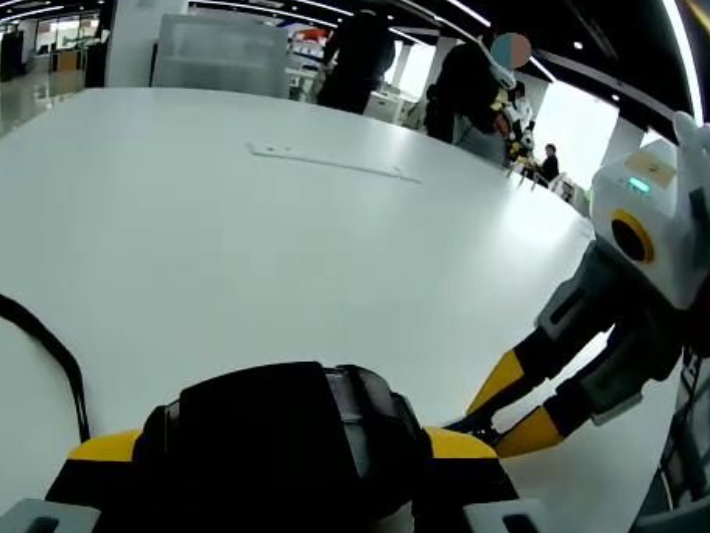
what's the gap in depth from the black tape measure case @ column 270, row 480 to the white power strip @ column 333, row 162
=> 0.444 meters
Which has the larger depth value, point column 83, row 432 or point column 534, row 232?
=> Point column 534, row 232
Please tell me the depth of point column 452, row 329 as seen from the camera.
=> 0.258 meters
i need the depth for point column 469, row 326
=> 0.269 meters
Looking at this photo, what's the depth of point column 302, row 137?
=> 0.580 meters
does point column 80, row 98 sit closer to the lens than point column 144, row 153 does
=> No
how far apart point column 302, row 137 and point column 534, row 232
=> 0.519 meters
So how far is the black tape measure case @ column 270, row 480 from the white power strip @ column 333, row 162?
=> 0.490 meters
